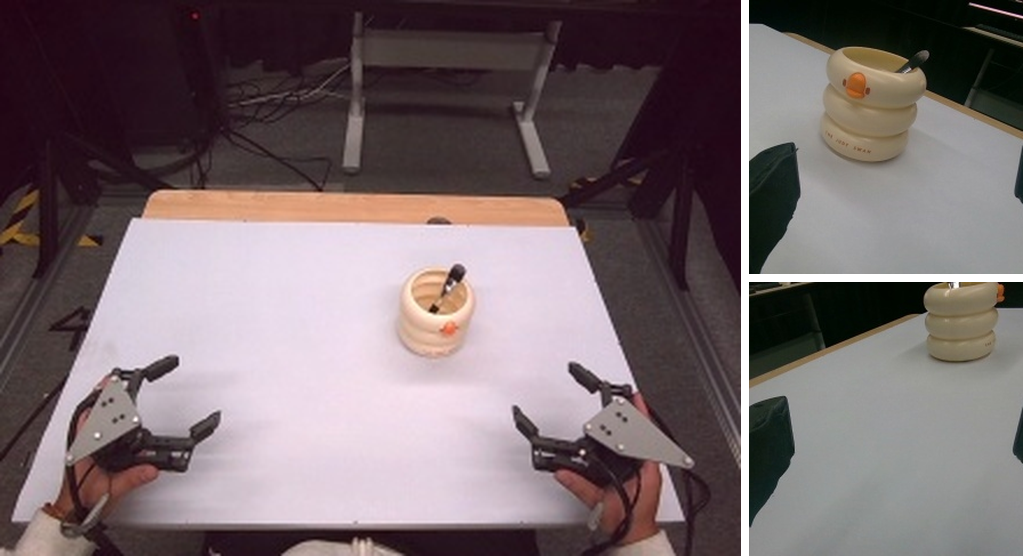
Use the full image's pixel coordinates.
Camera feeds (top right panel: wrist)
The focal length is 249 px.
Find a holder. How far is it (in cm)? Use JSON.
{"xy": [871, 105], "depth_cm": 22.8}
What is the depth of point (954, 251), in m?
0.197
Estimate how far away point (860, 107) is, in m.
0.230
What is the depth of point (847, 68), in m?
0.218
